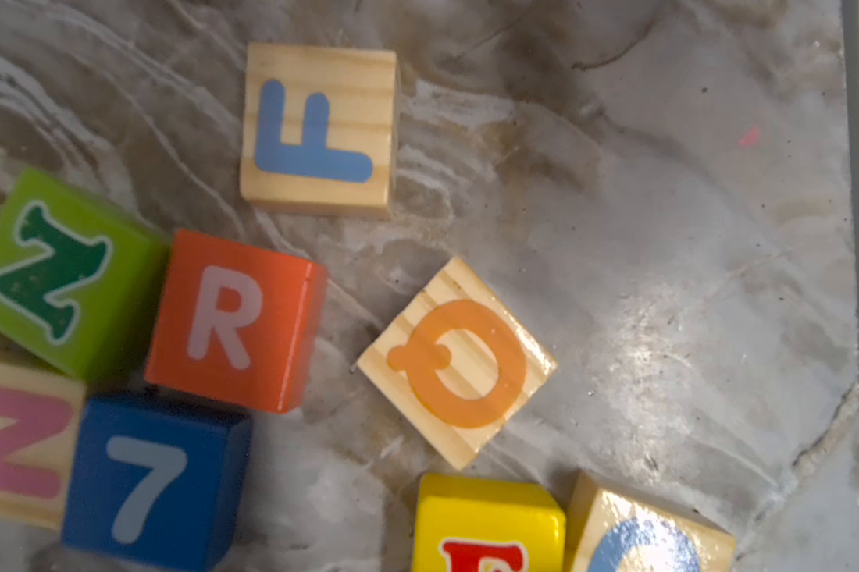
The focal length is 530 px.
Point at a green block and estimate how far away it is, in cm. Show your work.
Location: (62, 284)
Edge pixels: (34, 354), (113, 206)
Apparent size = √((113 − 34)² + (354 − 206)²) = 168 px
Actual size ≈ 3.0 cm
Distance = focal length × actual size / apparent size = 530 × 3.0 / 168 = 9.5 cm
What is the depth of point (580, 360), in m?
0.12
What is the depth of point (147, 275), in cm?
10.4
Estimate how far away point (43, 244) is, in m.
0.10
